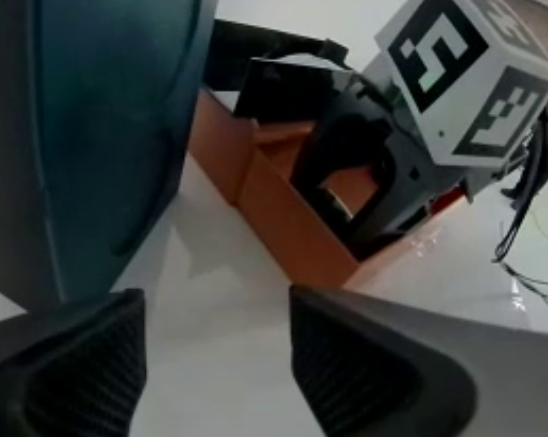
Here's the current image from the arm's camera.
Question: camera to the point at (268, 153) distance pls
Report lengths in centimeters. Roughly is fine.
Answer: 27 cm

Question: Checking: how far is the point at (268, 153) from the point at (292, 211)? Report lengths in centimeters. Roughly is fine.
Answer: 6 cm

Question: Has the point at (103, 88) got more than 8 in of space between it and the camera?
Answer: no

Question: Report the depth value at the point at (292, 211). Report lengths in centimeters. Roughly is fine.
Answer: 23 cm

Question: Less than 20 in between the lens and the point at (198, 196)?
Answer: yes

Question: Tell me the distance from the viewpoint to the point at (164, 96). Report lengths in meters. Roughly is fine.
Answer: 0.15 m

